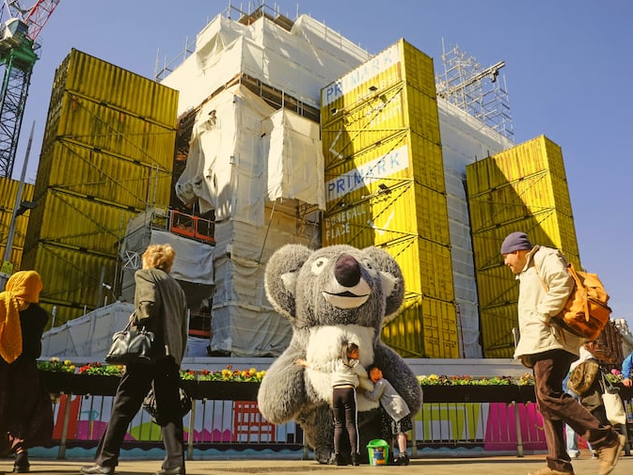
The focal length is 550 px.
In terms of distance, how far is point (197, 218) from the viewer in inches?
858

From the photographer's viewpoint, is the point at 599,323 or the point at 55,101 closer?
the point at 599,323

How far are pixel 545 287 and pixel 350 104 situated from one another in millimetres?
23723

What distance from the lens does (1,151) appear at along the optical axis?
4301 cm

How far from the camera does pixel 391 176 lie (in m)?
23.7

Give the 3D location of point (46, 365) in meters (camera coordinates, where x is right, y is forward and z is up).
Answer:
(-3.37, 6.92, -1.60)

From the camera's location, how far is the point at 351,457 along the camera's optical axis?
502cm

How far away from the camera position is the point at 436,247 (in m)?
22.5

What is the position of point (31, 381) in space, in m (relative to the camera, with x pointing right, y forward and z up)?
(-2.12, 4.11, -1.07)

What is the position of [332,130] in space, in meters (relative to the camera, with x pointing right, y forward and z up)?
(0.79, 26.95, 5.26)

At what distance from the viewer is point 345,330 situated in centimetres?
556

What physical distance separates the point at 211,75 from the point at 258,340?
13350mm

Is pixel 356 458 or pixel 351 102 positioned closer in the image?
pixel 356 458

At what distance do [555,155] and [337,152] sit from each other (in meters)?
11.0

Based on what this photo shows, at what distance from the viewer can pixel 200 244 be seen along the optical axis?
2090 centimetres

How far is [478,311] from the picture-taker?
27.8 metres

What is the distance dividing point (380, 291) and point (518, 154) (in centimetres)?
2495

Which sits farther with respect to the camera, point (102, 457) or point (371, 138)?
point (371, 138)

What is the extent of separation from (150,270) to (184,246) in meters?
17.2

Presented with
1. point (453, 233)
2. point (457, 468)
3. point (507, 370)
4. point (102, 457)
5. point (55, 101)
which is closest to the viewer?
point (102, 457)

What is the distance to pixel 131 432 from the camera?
7954 millimetres

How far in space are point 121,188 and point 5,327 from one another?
19392 millimetres

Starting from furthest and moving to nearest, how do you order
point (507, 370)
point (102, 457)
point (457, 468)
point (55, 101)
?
point (55, 101), point (507, 370), point (457, 468), point (102, 457)
